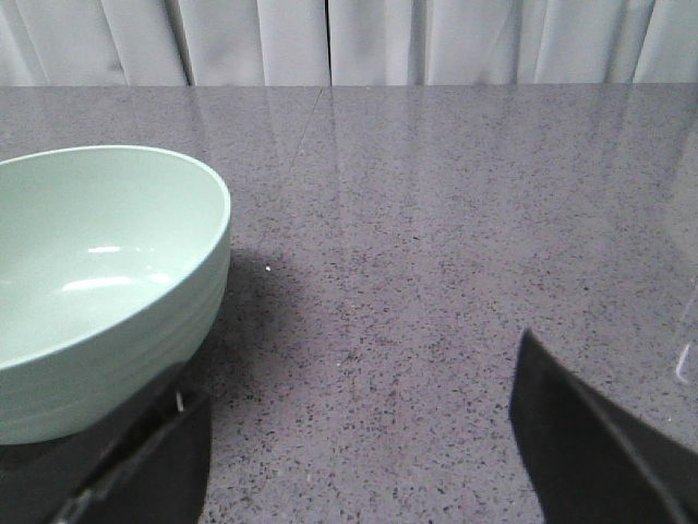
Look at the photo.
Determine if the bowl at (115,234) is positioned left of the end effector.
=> yes
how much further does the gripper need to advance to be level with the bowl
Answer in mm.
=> 251 millimeters
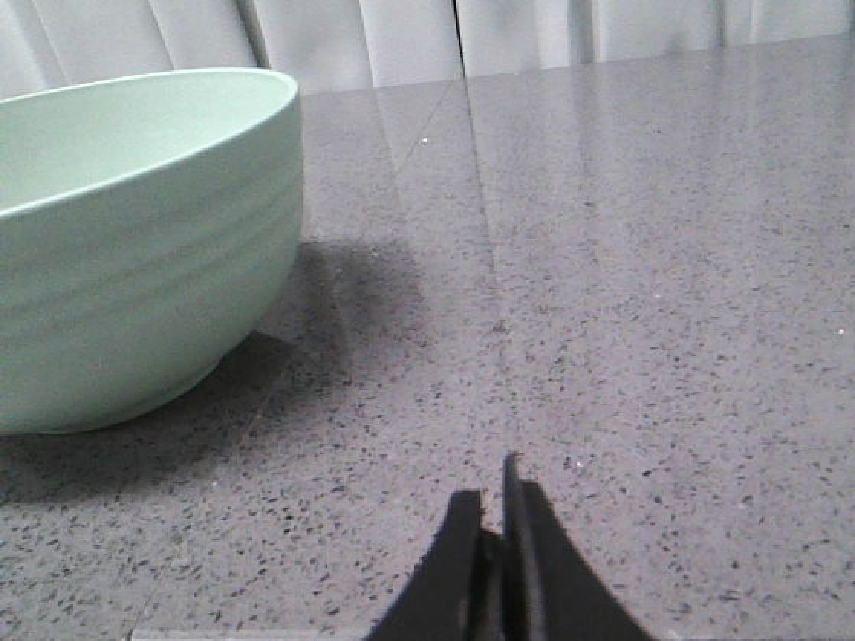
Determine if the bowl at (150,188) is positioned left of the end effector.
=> yes
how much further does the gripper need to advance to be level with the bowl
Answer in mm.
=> 108 millimeters
